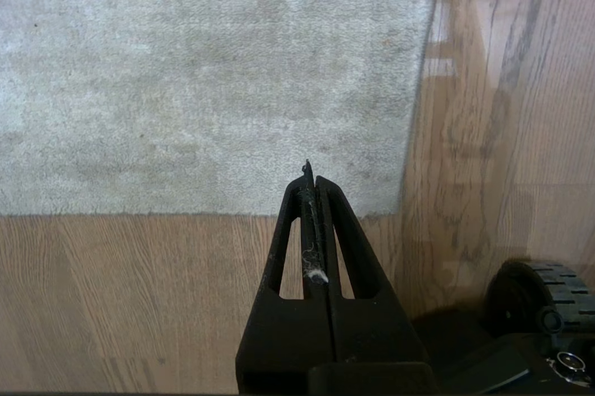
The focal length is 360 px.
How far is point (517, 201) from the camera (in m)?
0.49
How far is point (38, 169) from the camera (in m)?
0.48
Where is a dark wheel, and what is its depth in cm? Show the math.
Location: (534, 286)
Endpoints: (485, 299), (592, 295)
Size in the image = sqrt((592 - 485)^2 + (299 - 295)^2) = 107 px
Physical size: about 13.6 cm
Depth = focal length * physical size / size in the image = 360 * 13.6 / 107 = 45.8 cm
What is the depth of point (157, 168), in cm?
47.2
